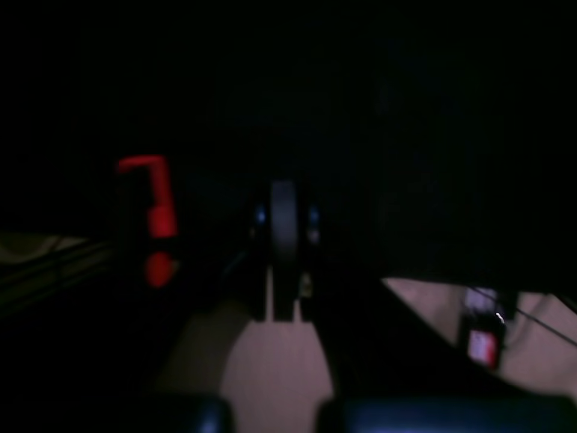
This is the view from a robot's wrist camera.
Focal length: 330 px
The camera is separated from the spot at pixel (244, 115) by 21.0 cm.
For the spot at pixel (398, 143) versus the spot at pixel (289, 234), the deeper object is the spot at pixel (398, 143).
The camera is separated from the spot at pixel (473, 269) by 19.2 cm.
The distance of the spot at pixel (157, 179) from the spot at pixel (473, 269) is about 21.1 cm.
